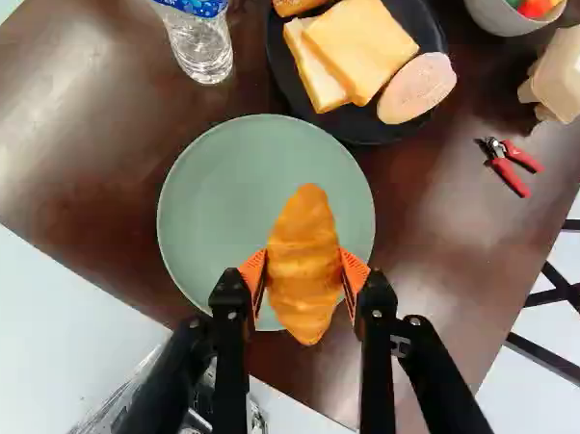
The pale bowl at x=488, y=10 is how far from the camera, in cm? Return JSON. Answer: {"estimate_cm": 29.1}
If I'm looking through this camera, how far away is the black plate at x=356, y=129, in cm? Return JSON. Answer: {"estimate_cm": 30.7}
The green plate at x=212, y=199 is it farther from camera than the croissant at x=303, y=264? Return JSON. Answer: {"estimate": true}
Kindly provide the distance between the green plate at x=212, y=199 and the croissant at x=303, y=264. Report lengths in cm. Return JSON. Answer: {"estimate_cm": 15.6}
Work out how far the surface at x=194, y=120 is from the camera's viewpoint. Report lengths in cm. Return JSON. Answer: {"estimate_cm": 28.7}
